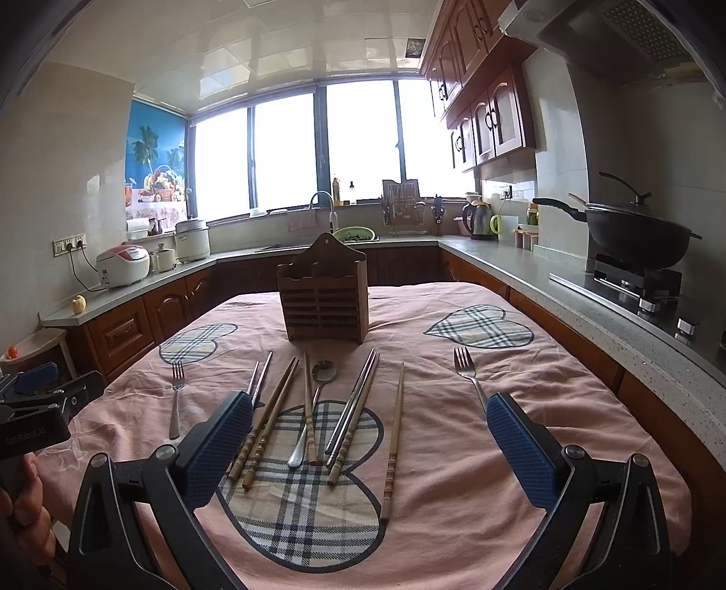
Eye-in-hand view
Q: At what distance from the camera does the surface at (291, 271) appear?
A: The surface at (291, 271) sits about 46.8 cm away.
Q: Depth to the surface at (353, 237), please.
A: Around 176.0 cm.
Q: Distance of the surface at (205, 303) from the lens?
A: Roughly 146.0 cm.
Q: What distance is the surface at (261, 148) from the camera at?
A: It's roughly 194.9 cm from the lens.
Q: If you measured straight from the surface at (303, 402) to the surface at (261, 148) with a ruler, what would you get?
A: Looks like 236.7 cm.
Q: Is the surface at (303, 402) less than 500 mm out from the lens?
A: yes
